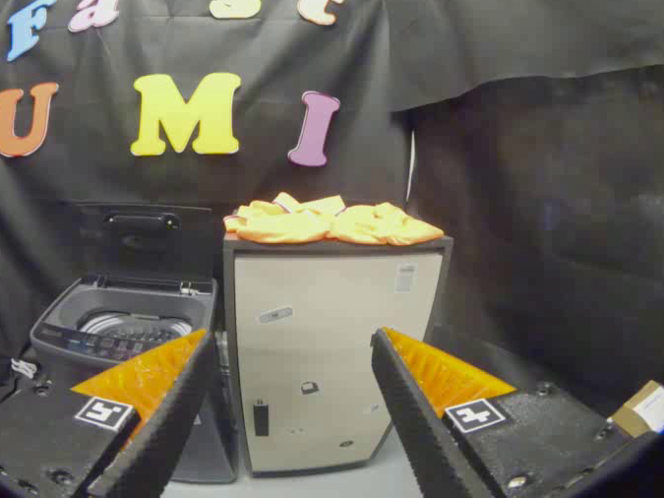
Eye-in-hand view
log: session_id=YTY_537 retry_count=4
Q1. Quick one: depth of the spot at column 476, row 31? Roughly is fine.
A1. 0.58 m

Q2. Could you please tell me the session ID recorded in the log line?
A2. YTY_537

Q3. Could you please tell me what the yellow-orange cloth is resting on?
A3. The yellow-orange cloth is resting on top of the cabinet with the pale front.

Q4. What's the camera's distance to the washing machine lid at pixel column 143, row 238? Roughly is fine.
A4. 0.66 m

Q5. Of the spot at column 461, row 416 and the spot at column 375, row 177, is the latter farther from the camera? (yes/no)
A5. yes

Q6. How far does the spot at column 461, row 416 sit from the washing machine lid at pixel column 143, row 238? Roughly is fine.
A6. 0.77 m

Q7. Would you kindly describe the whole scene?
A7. A pale-fronted cabinet with bunched yellow-orange cloth on top stands beside a dark grey top-loading washing machine with its lid open. Black sheeting covers the wall behind them, decorated with colourful letters. Two gripper fingers with orange parts and black-and-white markers reach in from the bottom of the view.

